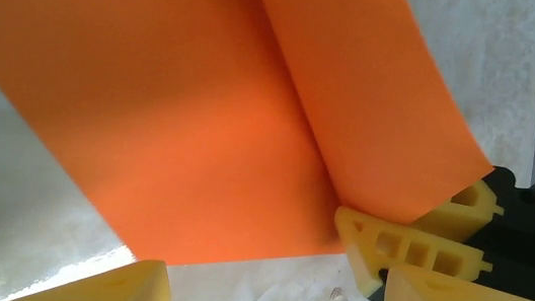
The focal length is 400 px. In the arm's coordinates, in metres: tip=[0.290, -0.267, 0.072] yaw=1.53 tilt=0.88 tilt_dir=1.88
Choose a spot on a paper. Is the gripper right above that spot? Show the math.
Paper: pixel (180, 113)
Going straight down, the gripper lands at: (148, 217)
Gap right in the picture ~ 0.014 m
Gap up in the picture ~ 0.034 m
Picture right, in the arm's axes = (cos(yaw), sin(yaw)) = (cos(1.53), sin(1.53)) = (0.041, 0.999)
Picture up, in the arm's axes = (-sin(yaw), cos(yaw)) = (-0.999, 0.041)
Move = gap right * picture right + gap up * picture up = 0.014 * (0.041, 0.999) + 0.034 * (-0.999, 0.041) = (-0.033, 0.015) m
New position = tip + move = (0.290, -0.267) + (-0.033, 0.015) = (0.257, -0.252) m
Distance to move = sqrt((-0.033)**2 + 0.015**2) = 0.036 m
Lined up (within 0.02 m)? 0.036 >= 0.02, so no
